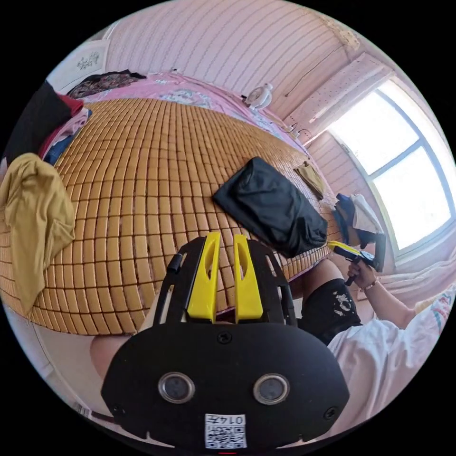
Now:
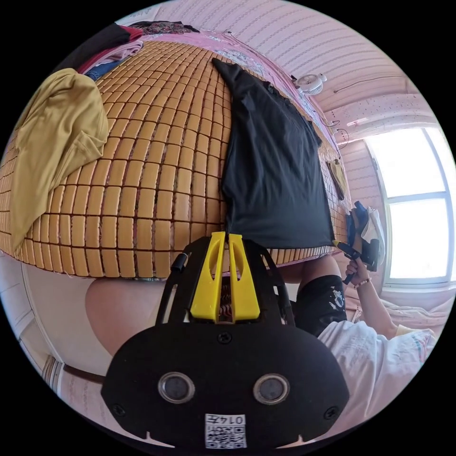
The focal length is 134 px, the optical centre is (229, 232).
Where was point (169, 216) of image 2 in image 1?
[135, 280]
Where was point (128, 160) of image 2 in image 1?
[94, 239]
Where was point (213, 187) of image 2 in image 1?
[168, 244]
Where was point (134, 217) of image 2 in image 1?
[109, 286]
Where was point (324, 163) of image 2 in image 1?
[292, 171]
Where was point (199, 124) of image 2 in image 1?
[146, 188]
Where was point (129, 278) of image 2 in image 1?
[119, 334]
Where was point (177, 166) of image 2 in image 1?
[133, 235]
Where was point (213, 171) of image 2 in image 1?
[166, 229]
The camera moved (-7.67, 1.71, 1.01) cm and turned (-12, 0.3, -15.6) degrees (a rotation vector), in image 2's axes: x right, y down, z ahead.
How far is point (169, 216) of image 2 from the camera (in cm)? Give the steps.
Same point in image 1: (135, 280)
Lens distortion: too large to triangulate
Depth by eye ~ 16.4 cm
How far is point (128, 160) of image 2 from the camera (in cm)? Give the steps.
Same point in image 1: (94, 239)
Lens distortion: too large to triangulate
Depth by eye ~ 13.5 cm
